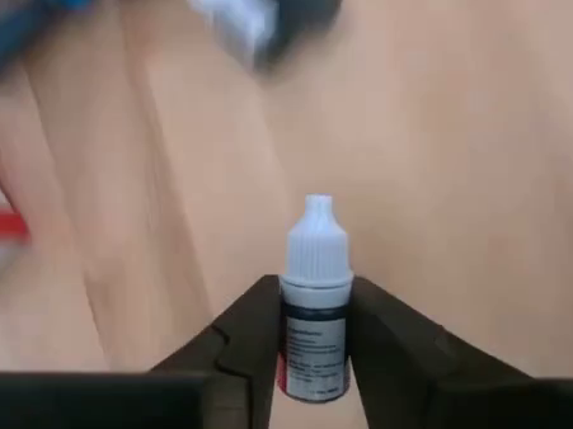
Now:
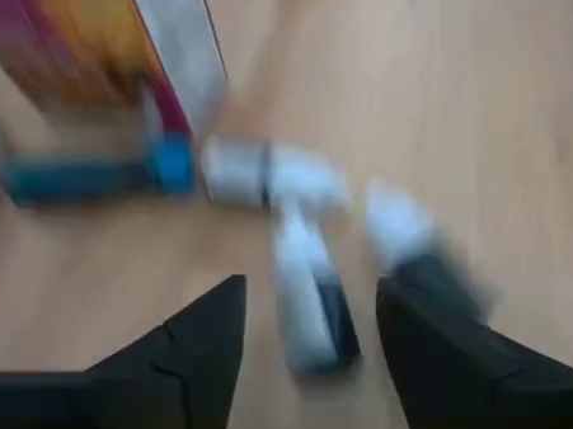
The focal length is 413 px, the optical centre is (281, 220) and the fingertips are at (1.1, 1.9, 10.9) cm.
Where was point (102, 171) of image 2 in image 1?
[13, 19]
